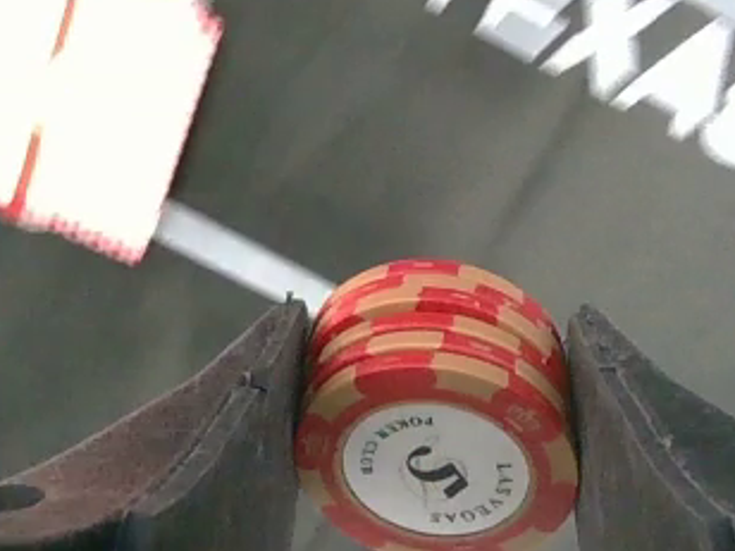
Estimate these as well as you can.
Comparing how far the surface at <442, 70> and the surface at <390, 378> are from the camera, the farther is the surface at <442, 70>.
